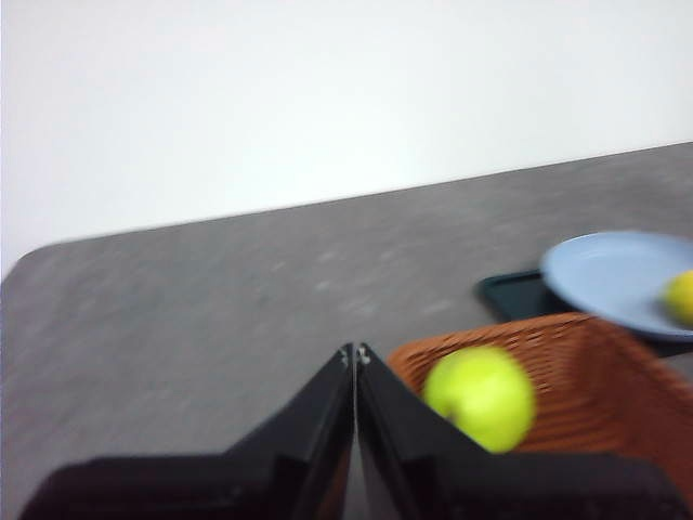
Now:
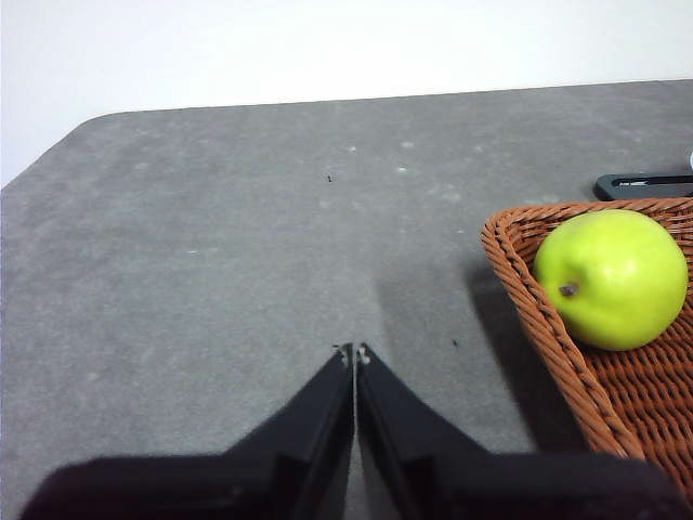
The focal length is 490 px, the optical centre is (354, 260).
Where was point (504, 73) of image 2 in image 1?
[401, 175]
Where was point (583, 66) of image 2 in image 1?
[465, 164]
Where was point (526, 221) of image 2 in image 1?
[418, 354]
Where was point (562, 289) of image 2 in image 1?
hidden
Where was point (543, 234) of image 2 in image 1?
[430, 363]
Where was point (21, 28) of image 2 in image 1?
out of view
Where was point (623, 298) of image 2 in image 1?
[484, 425]
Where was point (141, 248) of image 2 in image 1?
[99, 400]
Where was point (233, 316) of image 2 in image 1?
hidden
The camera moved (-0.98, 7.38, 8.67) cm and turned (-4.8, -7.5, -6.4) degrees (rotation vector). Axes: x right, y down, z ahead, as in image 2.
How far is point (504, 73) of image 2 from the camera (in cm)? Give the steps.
Same point in image 1: (401, 175)
Lens distortion: small
Corrected for the turn = (401, 175) rotated by (4.8, 7.5, 6.4) degrees = (480, 139)
Disparity in y = 139 - 73 = 66 px
Pixels from centre = 139 - 260 = -121 px
Depth = (focal length * move down - pixels from centre * move ahead) / disparity = (490 * 7.38 - (-121) * 8.67) / 66 = (3616.2 - (-1049.07)) / 66 = 4665.27 / 66 = 70.7 cm
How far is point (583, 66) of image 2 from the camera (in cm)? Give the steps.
Same point in image 1: (465, 164)
Lens distortion: small
Corrected for the turn = (465, 164) rotated by (4.8, 7.5, 6.4) degrees = (551, 133)
Disparity in y = 133 - 66 = 67 px
Pixels from centre = 133 - 260 = -127 px
Depth = (focal length * move down - pixels from centre * move ahead) / disparity = (490 * 7.38 - (-127) * 8.67) / 67 = (3616.2 - (-1101.09)) / 67 = 4717.29 / 67 = 70.4 cm
